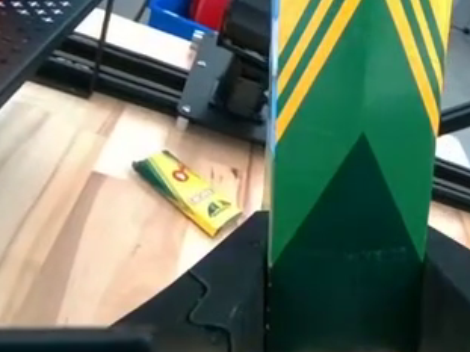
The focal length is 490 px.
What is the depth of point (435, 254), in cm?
8.1
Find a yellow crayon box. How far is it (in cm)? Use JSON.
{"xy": [352, 103], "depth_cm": 7.9}
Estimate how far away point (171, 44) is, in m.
0.636
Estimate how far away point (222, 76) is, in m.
0.530
